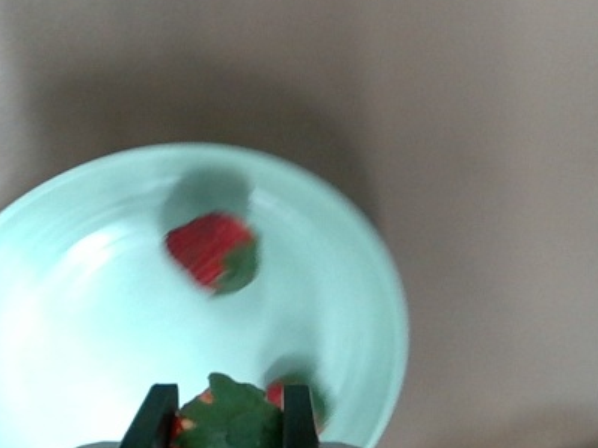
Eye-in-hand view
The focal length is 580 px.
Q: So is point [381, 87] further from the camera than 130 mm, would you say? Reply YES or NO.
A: YES
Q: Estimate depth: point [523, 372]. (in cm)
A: Roughly 32.7 cm
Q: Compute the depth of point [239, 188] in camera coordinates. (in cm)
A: Roughly 23.5 cm
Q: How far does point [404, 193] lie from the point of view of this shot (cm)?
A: Roughly 26.9 cm
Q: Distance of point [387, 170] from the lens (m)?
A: Roughly 0.263 m
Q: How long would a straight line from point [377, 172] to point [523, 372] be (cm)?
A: Roughly 15.1 cm
